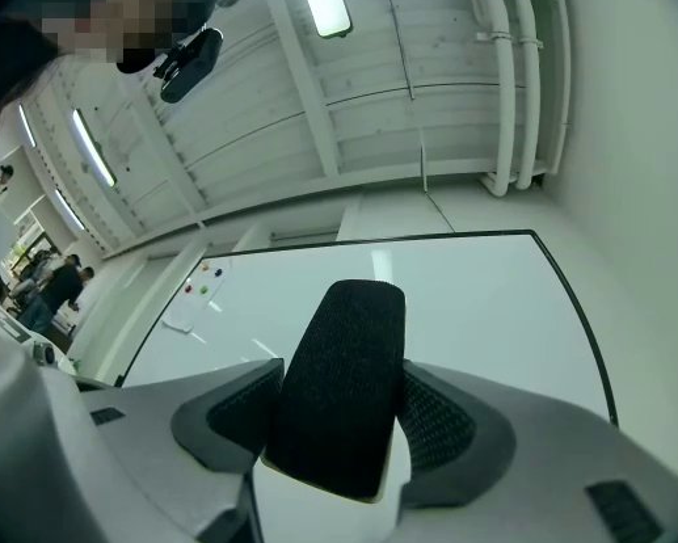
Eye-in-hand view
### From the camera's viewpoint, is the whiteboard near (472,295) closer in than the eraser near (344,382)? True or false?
false

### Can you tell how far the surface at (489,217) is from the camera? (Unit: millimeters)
It's about 968 mm away.

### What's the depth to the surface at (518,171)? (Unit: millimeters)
Close to 957 mm.

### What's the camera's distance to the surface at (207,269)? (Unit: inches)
Estimated at 27.5 in.

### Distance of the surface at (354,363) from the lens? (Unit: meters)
The depth is 0.094 m.

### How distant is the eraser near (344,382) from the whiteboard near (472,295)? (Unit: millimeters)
~379 mm

